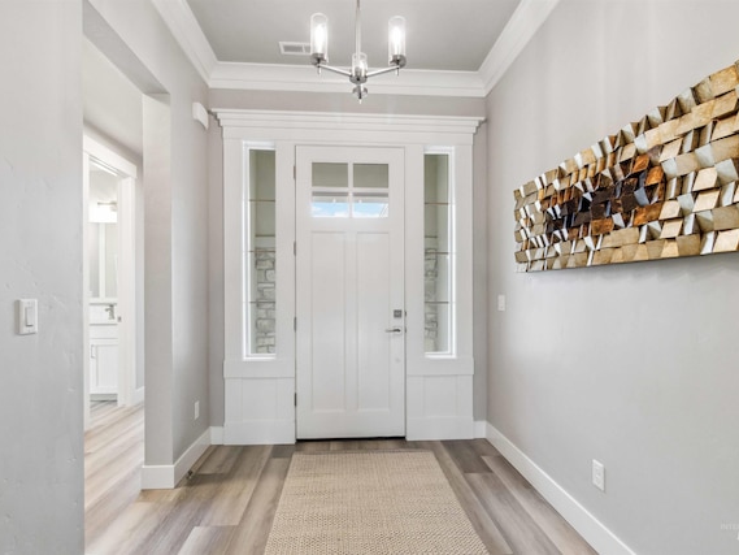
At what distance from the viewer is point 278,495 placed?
97.6 inches

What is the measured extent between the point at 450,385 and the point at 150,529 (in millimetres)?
2186

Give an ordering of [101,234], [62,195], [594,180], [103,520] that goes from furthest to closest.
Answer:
[101,234], [103,520], [594,180], [62,195]

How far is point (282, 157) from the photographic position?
3.32 metres

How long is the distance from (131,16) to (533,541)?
10.4 feet

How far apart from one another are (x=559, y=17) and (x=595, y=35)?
17.2 inches

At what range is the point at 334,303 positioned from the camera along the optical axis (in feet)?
11.0

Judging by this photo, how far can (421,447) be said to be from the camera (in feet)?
10.5

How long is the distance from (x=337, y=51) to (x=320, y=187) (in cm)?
97

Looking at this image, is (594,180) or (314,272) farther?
(314,272)

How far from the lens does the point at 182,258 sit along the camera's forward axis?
274 centimetres

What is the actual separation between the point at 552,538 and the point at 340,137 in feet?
9.46

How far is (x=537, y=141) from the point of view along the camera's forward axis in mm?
2575

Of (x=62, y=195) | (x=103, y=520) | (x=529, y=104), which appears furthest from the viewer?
(x=529, y=104)

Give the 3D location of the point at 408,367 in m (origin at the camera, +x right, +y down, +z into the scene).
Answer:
(0.31, 0.70, 3.38)

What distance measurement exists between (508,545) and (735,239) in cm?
161

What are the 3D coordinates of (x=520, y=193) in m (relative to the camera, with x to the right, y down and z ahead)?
(0.95, -0.54, 2.72)

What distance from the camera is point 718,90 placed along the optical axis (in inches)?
49.6

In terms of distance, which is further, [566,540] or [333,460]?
[333,460]

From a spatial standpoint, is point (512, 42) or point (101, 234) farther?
point (101, 234)

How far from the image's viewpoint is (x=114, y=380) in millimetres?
4460

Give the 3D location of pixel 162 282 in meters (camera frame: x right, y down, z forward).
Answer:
(-1.23, 0.03, 2.54)

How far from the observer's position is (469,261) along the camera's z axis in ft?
11.2
